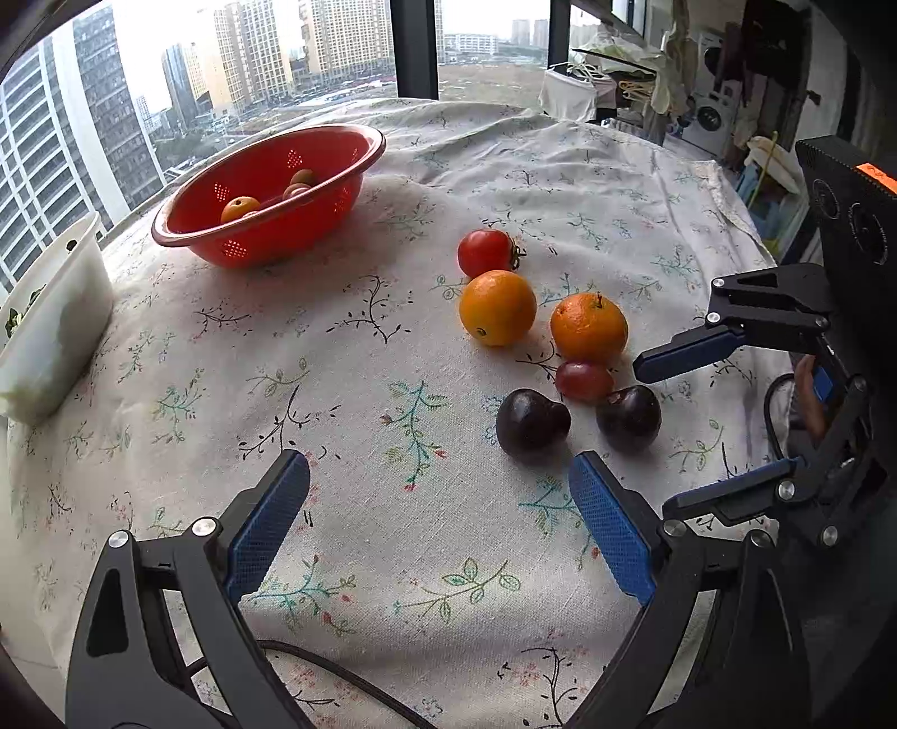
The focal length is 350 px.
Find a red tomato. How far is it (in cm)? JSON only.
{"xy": [487, 249], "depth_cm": 21.0}
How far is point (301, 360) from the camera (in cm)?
19.5
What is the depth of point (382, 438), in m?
0.17
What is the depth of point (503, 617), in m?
0.11
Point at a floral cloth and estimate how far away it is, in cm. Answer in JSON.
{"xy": [437, 565], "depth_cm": 13.0}
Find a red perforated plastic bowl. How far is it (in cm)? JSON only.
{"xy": [337, 153], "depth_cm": 30.6}
